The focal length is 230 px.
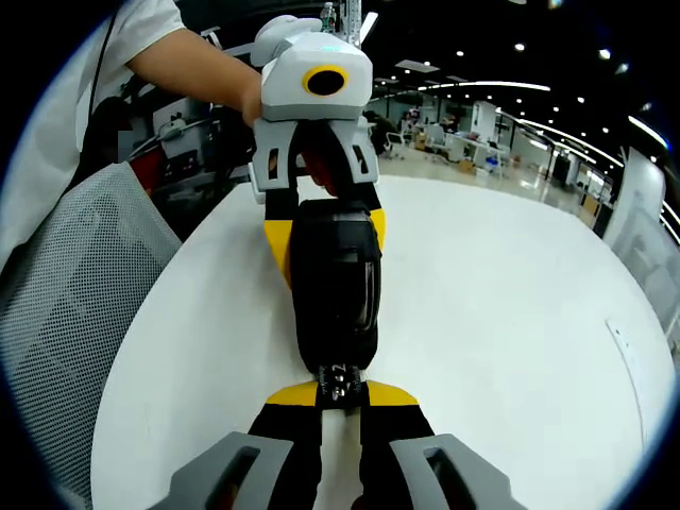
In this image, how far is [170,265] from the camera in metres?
0.215

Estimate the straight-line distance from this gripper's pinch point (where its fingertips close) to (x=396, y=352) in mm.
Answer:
36

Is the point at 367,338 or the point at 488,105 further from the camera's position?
the point at 488,105

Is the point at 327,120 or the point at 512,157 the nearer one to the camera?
the point at 327,120

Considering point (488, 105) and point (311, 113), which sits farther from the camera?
point (488, 105)

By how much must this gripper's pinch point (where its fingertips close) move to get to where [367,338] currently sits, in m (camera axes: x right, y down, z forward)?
(0.009, -0.024, -0.004)

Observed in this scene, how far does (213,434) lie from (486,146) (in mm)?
4972

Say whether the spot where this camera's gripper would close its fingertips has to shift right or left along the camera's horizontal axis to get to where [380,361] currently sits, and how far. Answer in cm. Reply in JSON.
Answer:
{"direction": "right", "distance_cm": 2.0}

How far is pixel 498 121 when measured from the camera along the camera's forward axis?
11.487 feet

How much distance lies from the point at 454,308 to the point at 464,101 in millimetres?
6212

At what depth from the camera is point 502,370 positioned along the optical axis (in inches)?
4.77

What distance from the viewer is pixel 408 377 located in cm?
12.6

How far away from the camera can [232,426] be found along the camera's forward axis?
0.096 metres

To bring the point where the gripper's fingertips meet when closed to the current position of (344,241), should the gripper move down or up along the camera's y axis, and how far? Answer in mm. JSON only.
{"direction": "up", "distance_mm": 76}

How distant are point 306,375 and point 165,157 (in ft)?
4.734

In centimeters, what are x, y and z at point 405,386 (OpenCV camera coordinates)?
(3.8, 7.1, 12.2)

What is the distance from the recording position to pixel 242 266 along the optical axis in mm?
213

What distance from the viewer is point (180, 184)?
38.16 inches

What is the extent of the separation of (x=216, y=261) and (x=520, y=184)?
4819 mm

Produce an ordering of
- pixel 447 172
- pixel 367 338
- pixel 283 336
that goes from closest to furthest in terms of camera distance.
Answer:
pixel 367 338, pixel 283 336, pixel 447 172

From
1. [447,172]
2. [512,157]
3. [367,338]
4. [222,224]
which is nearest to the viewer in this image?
[367,338]

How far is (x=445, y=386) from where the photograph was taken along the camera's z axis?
119 mm

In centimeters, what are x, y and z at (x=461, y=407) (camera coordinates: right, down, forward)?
(7.3, 8.5, 10.6)

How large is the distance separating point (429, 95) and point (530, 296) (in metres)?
6.122

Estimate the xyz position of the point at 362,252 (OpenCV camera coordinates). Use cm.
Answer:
(1.0, -0.9, 11.0)

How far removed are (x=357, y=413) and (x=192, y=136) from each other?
54.17 inches

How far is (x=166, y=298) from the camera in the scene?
17.1 centimetres
